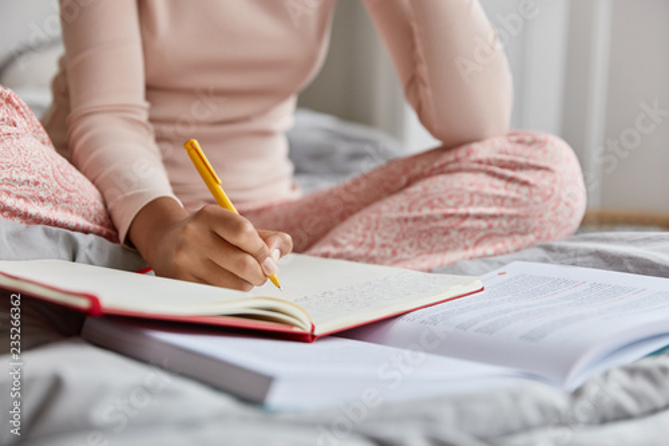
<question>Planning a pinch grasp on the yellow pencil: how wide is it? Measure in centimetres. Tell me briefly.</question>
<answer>Somewhere near 1.1 cm.</answer>
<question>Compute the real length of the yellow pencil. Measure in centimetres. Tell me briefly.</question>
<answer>About 13.5 cm.</answer>
